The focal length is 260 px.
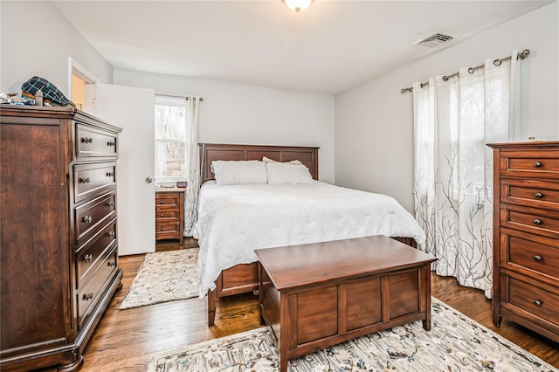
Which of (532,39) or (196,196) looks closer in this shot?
(532,39)

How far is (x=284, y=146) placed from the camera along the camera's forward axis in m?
4.44

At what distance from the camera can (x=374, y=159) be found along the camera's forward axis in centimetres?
392

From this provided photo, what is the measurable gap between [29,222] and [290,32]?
2472 millimetres

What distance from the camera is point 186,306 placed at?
2.13 m

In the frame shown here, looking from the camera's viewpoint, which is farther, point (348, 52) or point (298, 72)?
point (298, 72)

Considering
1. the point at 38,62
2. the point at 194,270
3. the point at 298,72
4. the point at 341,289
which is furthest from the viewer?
the point at 298,72

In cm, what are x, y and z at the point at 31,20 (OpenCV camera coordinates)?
(-177, -118, 187)

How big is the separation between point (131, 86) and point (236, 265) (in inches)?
126

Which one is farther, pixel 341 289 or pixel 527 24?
pixel 527 24

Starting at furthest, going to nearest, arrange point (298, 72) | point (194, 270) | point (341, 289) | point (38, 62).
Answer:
point (298, 72) → point (194, 270) → point (38, 62) → point (341, 289)

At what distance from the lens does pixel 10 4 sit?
5.49 feet

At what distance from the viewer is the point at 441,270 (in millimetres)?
2773

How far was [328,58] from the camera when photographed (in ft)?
10.4

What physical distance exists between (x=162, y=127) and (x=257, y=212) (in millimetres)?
2808

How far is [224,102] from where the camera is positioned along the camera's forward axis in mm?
4184

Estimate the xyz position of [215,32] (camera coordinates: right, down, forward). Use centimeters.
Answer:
(-63, -150, 256)

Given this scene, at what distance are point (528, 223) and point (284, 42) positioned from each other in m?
2.56

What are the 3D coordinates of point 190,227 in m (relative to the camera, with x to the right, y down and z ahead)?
(-1.34, 0.63, 3.96)

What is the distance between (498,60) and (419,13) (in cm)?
82

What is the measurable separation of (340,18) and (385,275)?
6.98ft

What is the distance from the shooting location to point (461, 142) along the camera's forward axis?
8.42 feet

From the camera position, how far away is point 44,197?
132cm
